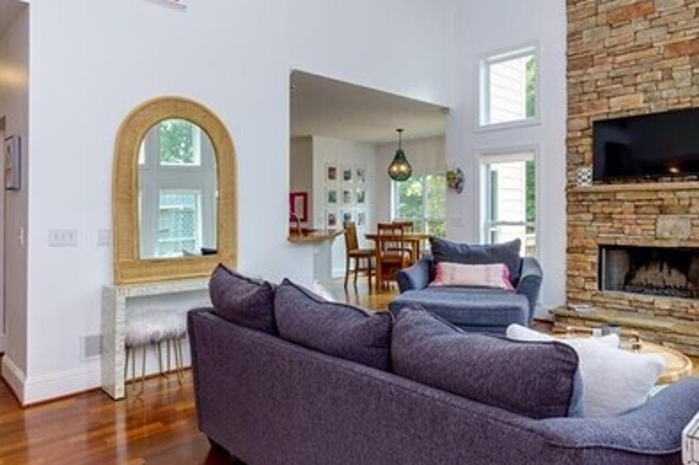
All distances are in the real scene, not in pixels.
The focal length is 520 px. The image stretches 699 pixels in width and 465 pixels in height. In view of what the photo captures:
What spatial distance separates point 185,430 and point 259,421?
0.99 metres

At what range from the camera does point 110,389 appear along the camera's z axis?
143 inches

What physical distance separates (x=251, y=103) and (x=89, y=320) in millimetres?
2082

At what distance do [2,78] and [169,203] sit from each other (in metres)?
1.54

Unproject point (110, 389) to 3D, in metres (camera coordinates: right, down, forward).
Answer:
(-1.56, 1.03, 3.62)

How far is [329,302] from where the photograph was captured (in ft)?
7.25

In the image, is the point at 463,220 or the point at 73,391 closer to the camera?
the point at 73,391

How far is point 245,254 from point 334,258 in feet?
17.1

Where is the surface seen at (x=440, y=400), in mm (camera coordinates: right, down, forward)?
(261, 467, 1470)

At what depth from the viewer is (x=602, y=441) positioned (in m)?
1.20

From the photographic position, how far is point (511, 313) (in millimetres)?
4049

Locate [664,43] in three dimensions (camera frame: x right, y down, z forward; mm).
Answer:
(2985, -1790, 4638)

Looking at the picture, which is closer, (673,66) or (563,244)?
(673,66)

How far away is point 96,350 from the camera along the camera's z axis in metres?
3.82

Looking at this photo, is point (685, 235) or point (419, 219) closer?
point (685, 235)

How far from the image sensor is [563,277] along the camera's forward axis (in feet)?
17.9

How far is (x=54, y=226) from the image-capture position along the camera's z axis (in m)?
3.60

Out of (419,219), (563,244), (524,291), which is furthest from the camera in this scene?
(419,219)

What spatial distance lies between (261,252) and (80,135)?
1.67 m

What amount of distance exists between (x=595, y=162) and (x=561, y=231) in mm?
814

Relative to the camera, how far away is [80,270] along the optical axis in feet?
12.2

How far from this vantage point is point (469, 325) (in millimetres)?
4126

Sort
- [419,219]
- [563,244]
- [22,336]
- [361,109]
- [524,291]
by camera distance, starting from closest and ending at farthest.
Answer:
[22,336]
[524,291]
[563,244]
[361,109]
[419,219]
